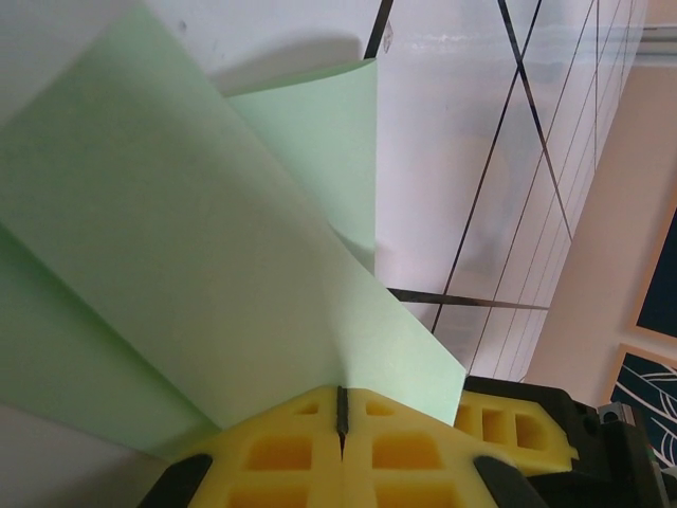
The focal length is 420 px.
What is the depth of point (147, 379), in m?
0.06
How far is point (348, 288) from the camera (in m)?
0.09
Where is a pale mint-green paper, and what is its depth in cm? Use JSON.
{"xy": [140, 187], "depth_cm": 5.2}
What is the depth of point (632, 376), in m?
0.59
